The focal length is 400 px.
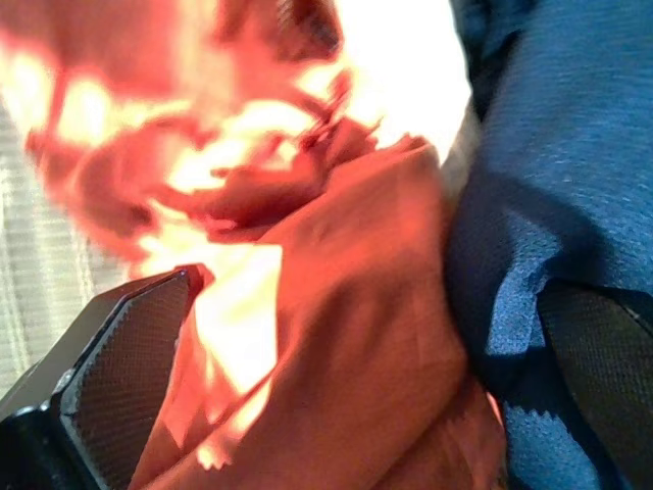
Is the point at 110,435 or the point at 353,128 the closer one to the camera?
the point at 110,435

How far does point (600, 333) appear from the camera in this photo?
0.265 ft

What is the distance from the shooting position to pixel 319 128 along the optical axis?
0.416 ft

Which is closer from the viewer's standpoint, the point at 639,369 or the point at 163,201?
the point at 639,369

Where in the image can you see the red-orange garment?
(337,337)

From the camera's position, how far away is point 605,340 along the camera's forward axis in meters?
0.080

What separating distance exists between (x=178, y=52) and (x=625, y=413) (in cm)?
15.0

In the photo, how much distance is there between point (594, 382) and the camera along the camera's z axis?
0.268ft

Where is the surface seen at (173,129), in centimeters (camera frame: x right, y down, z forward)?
(-4.8, -3.7, 12.7)

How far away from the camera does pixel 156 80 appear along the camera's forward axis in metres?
0.127

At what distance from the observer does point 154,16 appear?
0.409 ft

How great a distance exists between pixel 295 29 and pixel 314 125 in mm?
33

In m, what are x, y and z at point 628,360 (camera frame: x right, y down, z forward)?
(0.057, 0.022, 0.074)

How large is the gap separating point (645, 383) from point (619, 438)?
1.4 centimetres

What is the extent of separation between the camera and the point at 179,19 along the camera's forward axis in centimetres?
12.6

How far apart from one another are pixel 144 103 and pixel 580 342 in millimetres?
137

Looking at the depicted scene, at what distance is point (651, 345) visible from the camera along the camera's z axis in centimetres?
6.8
